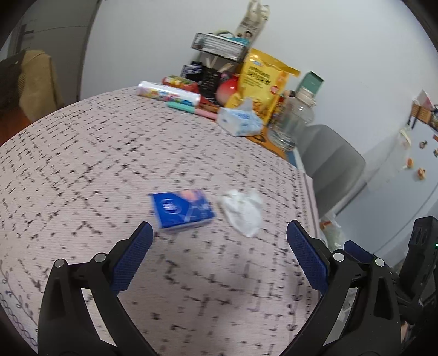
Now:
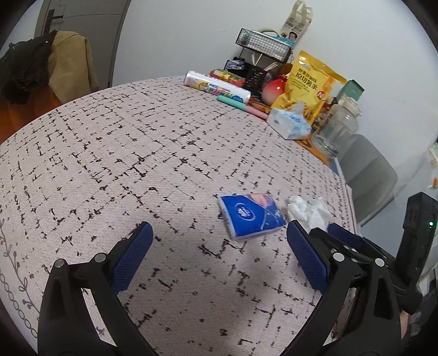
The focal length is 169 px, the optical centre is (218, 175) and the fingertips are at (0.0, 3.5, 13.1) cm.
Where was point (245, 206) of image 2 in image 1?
[173, 201]
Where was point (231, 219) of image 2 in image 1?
[159, 214]
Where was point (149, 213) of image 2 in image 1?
[93, 212]
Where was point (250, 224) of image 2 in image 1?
[174, 216]
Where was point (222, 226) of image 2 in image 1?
[153, 221]
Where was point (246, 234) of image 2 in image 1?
[172, 226]
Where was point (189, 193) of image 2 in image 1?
[126, 194]
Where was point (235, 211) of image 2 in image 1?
[161, 206]
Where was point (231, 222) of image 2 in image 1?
[158, 216]
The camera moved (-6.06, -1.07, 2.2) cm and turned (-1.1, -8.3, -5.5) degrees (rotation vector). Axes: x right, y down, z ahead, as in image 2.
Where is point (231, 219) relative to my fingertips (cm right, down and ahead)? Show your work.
In image 1: (159, 214)
Lens distortion: too large to triangulate
Estimated depth ≈ 17.0 cm
Right of the camera ≈ 1.4 cm
Down from the camera ≈ 4.6 cm
Offset = (right, down, depth) - fingertips = (1.4, 4.6, 17.0) - (0.0, 3.5, 13.1) = (1.4, 1.1, 3.9) cm
Would closing now pinch that exact spot? no
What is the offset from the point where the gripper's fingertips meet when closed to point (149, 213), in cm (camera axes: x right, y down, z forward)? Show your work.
In image 1: (93, 212)
Lens distortion: too large to triangulate
Estimated depth ≈ 15.9 cm
Right of the camera ≈ -7.0 cm
Down from the camera ≈ 3.8 cm
Offset = (right, down, depth) - fingertips = (-7.0, 3.8, 15.9) - (0.0, 3.5, 13.1) = (-7.0, 0.3, 2.8) cm
Would closing now pinch that exact spot? no
